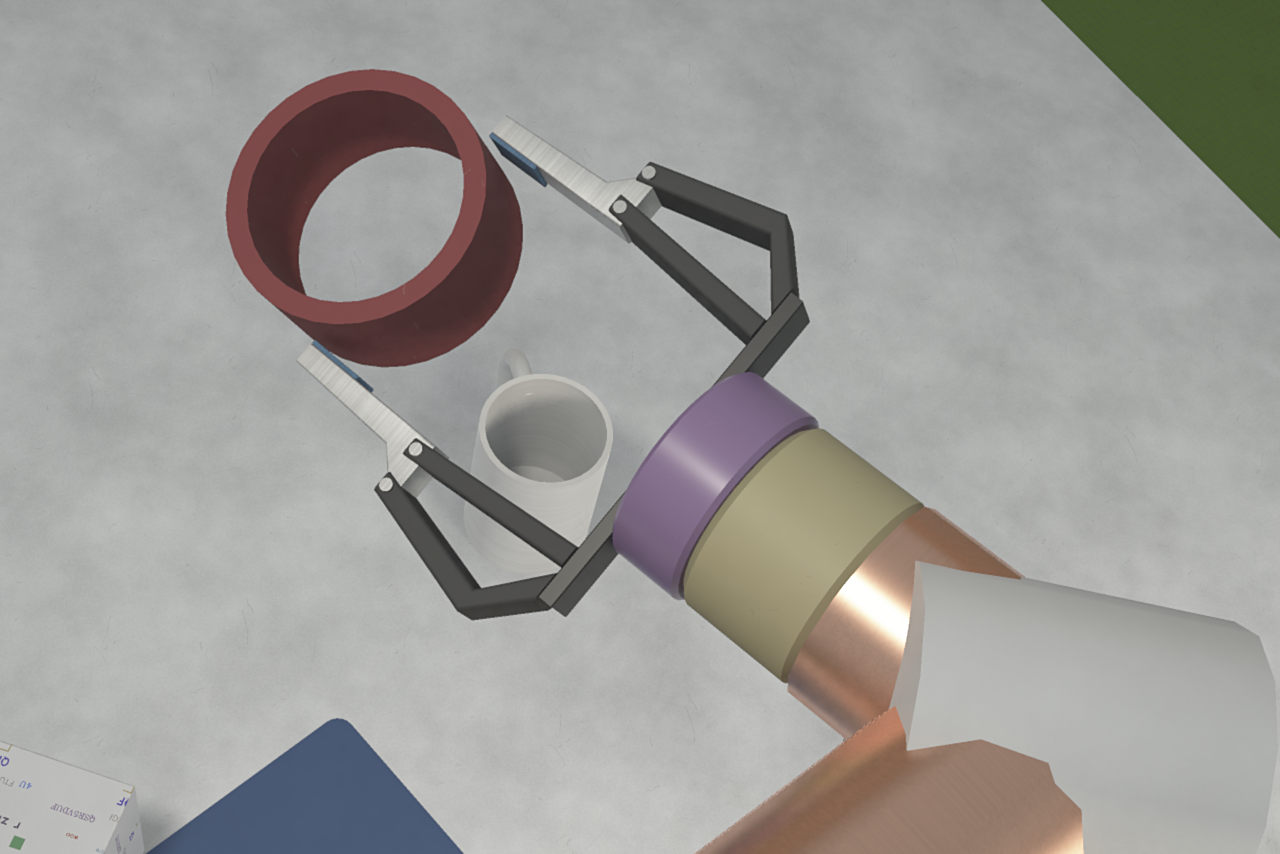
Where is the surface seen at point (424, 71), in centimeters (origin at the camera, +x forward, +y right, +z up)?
(116.8, -13.1, 21.5)

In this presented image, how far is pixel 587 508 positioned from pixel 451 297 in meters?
0.334

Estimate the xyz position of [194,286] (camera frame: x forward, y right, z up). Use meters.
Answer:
(1.057, -0.244, 0.077)

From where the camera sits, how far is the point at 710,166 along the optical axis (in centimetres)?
116.4

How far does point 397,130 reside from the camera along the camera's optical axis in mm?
686

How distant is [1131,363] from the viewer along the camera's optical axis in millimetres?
1135

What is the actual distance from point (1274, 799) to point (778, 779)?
0.262 metres

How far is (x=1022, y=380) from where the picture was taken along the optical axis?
3.658 feet

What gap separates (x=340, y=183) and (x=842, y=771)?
673mm

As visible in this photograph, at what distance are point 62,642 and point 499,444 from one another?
236 millimetres

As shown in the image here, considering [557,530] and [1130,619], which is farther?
[557,530]

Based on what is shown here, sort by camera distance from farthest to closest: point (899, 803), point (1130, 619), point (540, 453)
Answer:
point (540, 453), point (1130, 619), point (899, 803)

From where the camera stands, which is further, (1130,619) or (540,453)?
(540,453)

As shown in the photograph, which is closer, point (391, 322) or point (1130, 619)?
point (1130, 619)

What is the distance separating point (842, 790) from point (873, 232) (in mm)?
682

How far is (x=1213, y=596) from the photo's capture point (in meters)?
1.056

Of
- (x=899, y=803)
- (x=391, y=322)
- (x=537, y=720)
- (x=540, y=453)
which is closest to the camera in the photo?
(x=899, y=803)

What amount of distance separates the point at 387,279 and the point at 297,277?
39.3 cm

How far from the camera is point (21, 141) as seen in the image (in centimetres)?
109.1

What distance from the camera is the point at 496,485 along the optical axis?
36.87 inches

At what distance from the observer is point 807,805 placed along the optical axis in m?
0.512

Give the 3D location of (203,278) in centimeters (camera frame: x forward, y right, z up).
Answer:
(106.1, -24.0, 8.2)

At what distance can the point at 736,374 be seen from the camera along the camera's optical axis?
23.86 inches
